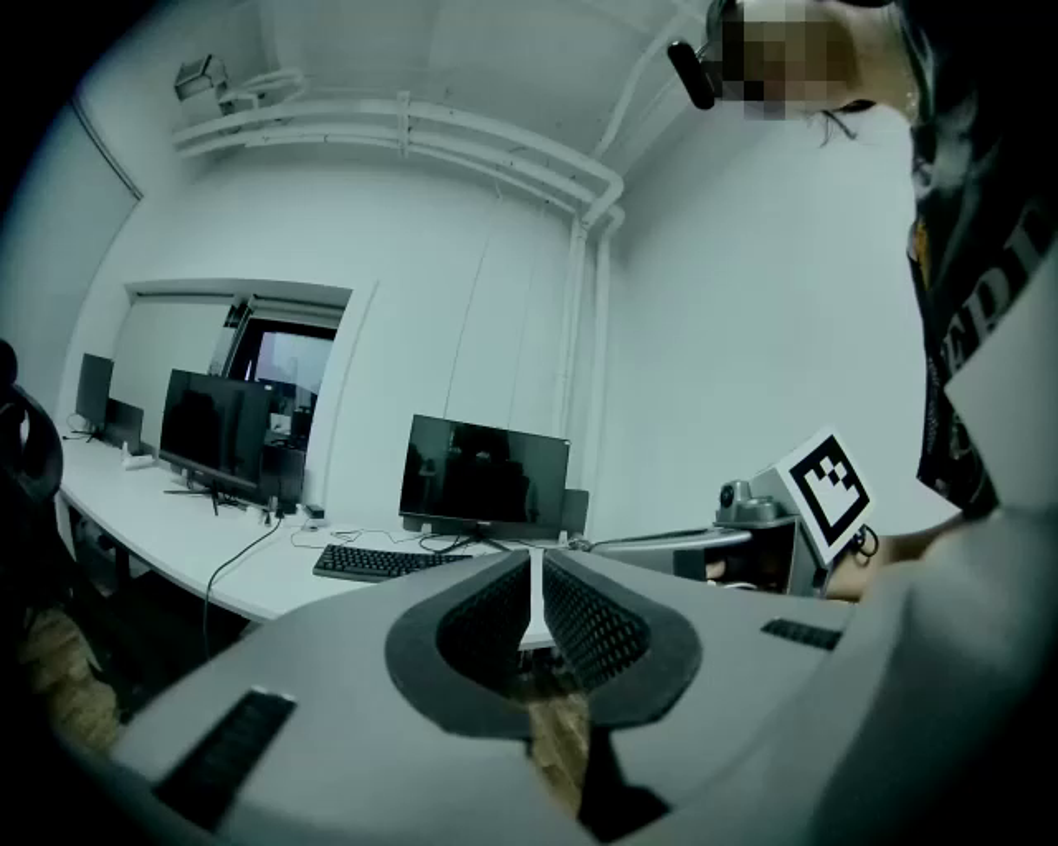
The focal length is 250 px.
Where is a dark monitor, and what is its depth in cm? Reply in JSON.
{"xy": [468, 475], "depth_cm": 88.8}
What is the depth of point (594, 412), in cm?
127.7
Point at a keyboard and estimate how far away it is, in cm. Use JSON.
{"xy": [339, 562], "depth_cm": 50.8}
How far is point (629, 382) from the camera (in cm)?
127.1
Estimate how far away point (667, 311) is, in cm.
108.5
